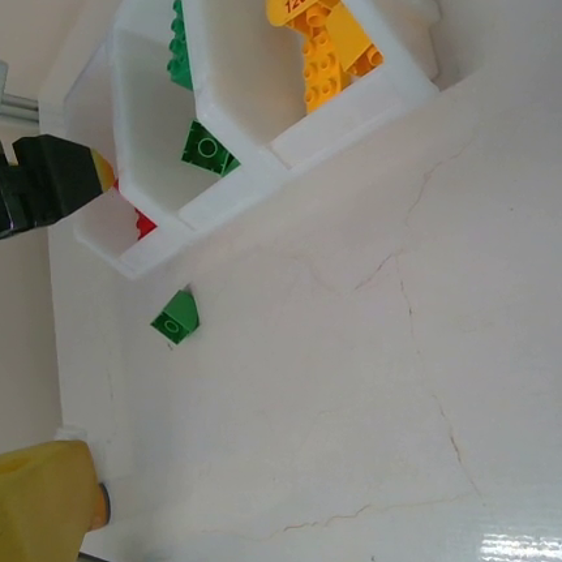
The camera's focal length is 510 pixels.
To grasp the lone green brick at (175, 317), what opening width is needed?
Approximately 3.3 cm.
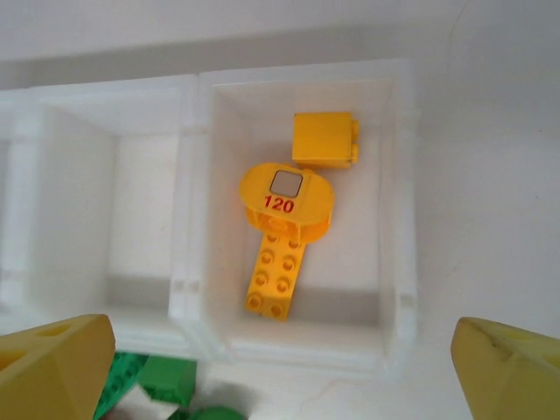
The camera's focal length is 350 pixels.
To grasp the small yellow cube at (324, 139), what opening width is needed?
Approximately 4.3 cm.
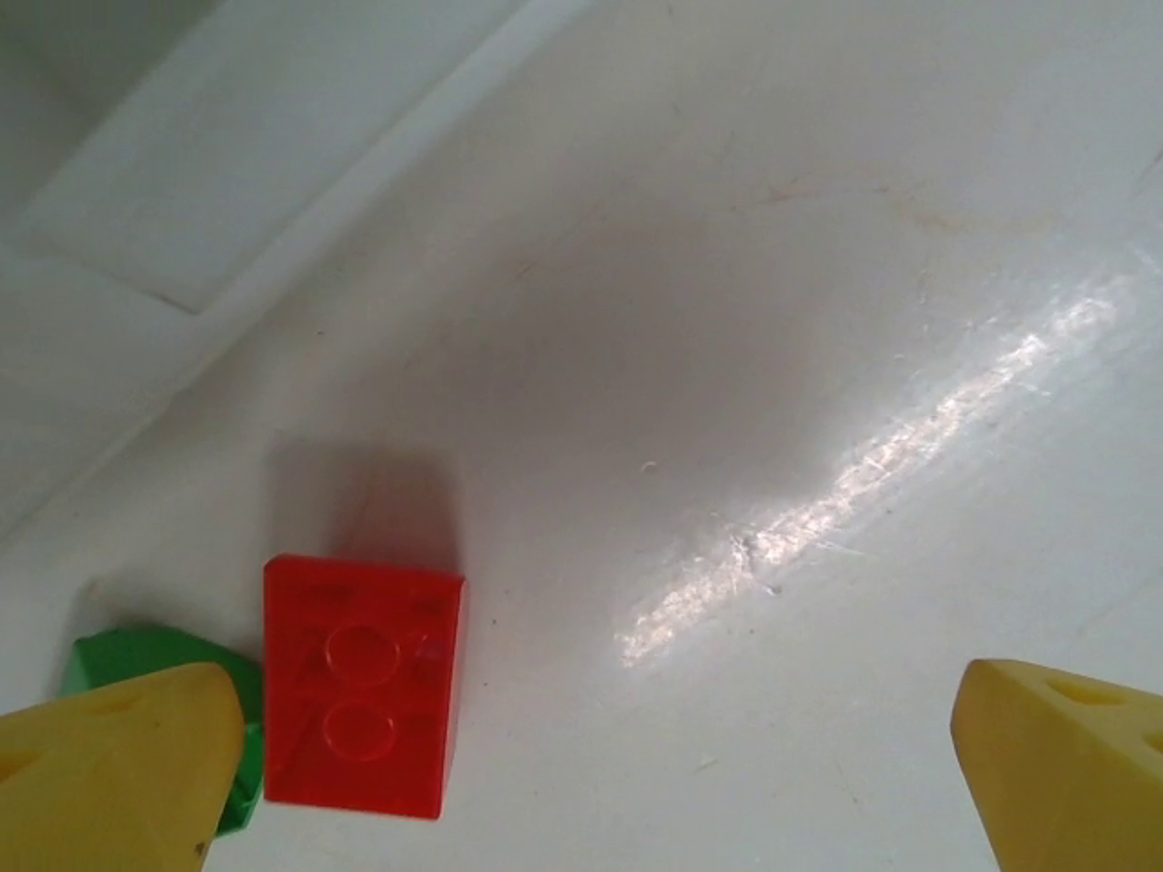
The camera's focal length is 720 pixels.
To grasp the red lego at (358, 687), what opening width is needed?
Approximately 3.1 cm.
